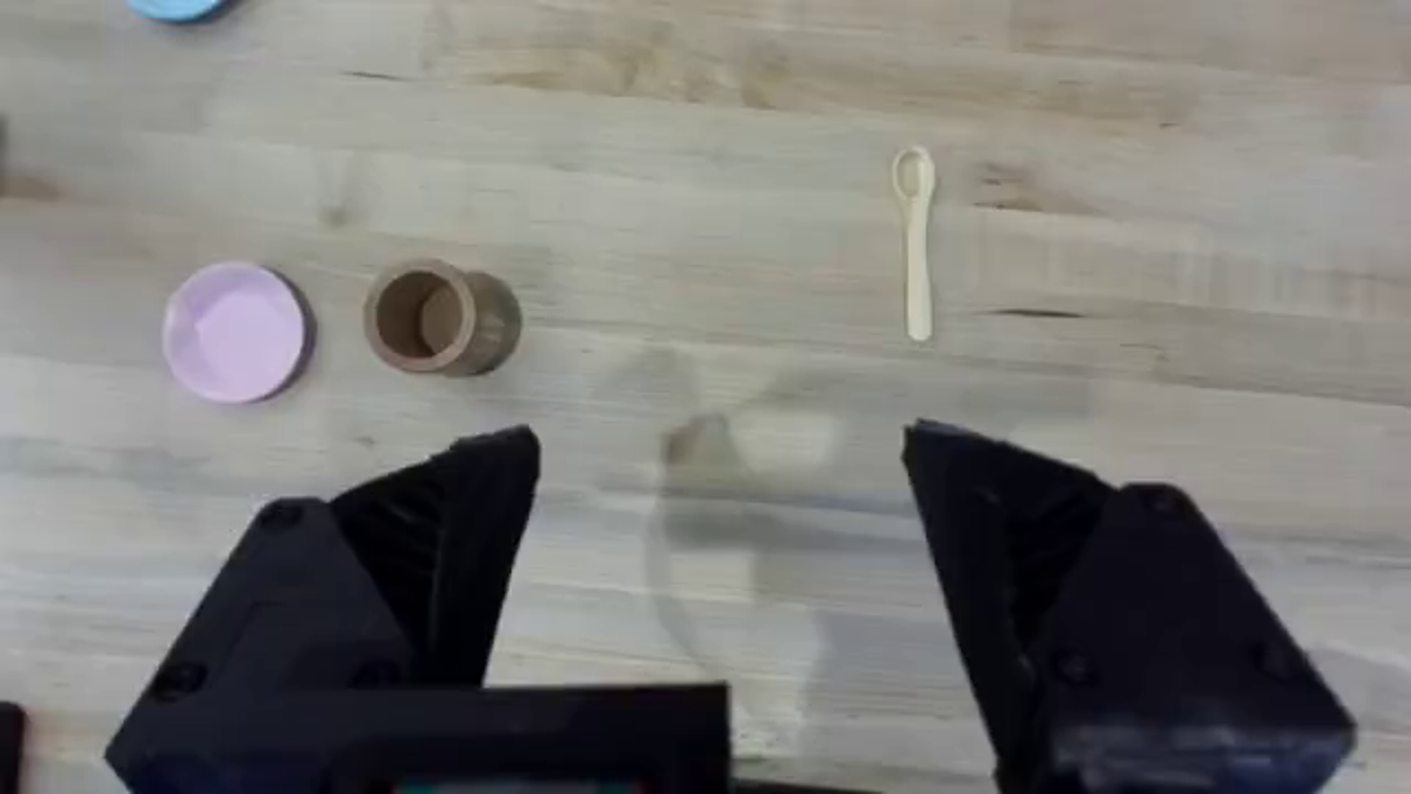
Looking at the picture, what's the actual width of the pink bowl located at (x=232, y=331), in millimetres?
~81 millimetres
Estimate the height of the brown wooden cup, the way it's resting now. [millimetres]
~59 millimetres
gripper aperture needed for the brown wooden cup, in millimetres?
~55 millimetres
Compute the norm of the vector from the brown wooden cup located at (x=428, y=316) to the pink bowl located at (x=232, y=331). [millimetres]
~120 millimetres
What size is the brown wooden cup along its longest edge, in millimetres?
~81 millimetres
